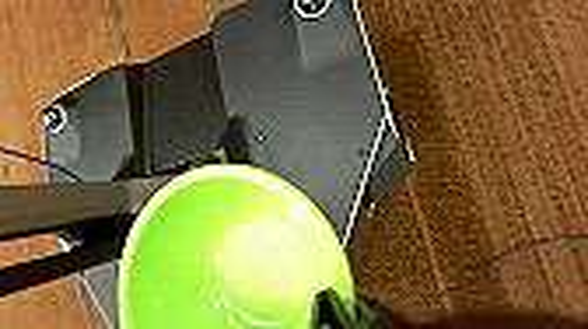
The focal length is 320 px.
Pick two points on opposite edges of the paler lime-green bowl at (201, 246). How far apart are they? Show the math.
Real size ≈ 9.6 cm
Edge pixels: (124, 246), (337, 246)
Size in the image = 337 − 124 = 213 px
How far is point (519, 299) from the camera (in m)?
0.614
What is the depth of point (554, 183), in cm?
59.6
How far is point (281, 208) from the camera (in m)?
0.172
